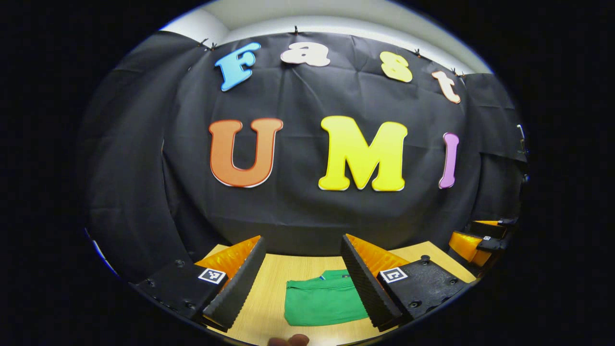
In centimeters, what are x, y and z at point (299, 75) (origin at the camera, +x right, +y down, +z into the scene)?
(-2.7, -48.8, 52.5)

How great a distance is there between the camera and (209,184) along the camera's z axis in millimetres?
534

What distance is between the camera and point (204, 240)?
0.559 metres

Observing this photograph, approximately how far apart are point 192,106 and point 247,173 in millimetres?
461

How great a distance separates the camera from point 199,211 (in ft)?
1.742

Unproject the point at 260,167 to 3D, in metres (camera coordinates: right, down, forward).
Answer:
(-0.166, -0.037, 0.539)

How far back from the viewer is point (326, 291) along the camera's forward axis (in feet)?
1.169

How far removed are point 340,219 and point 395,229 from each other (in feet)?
0.864

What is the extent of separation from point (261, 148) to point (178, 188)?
0.430 m

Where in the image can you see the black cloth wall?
(298, 211)

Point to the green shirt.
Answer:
[322, 303]

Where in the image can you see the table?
(269, 297)

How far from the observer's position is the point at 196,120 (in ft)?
1.650

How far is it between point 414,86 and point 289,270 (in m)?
1.096

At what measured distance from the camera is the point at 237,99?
1.750 ft

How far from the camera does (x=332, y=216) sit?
53.9cm

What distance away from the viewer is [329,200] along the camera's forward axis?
0.536 metres
